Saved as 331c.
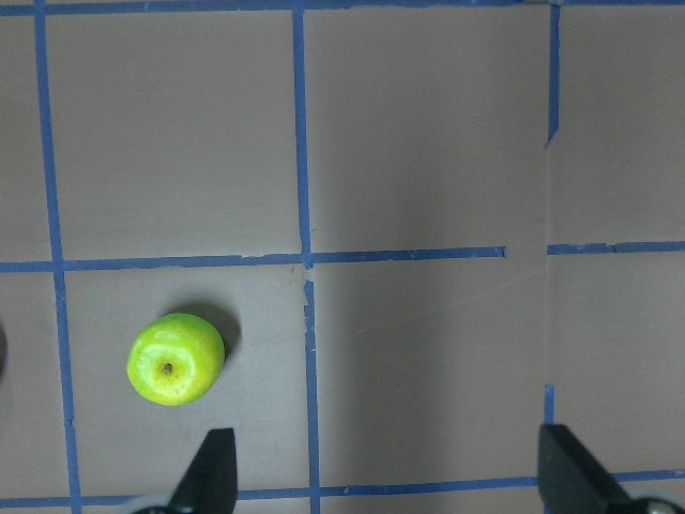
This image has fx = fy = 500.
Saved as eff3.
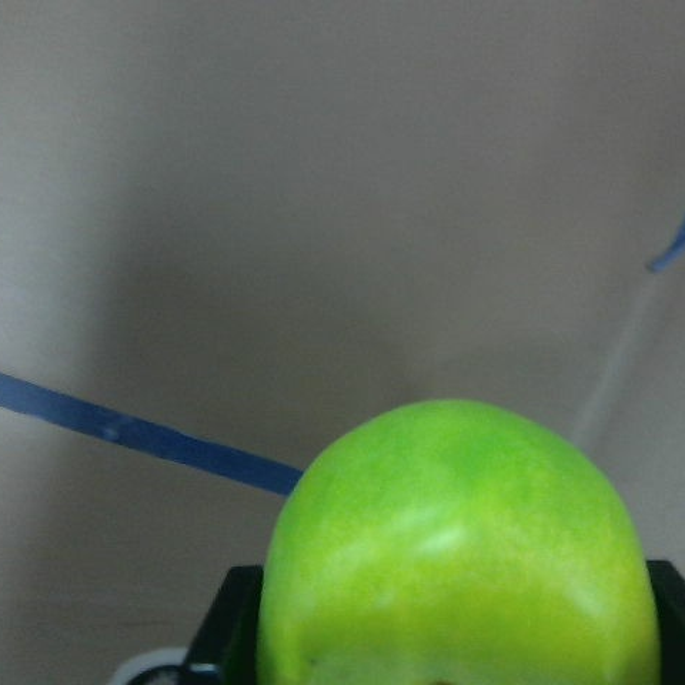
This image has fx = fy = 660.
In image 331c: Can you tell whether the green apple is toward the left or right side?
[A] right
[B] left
B
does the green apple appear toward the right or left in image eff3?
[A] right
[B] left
A
